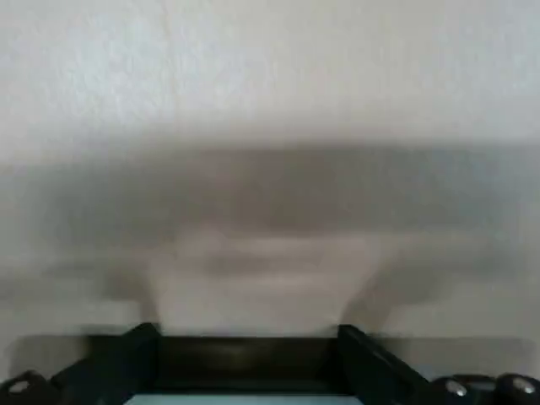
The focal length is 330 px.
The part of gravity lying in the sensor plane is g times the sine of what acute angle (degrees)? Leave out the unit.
12
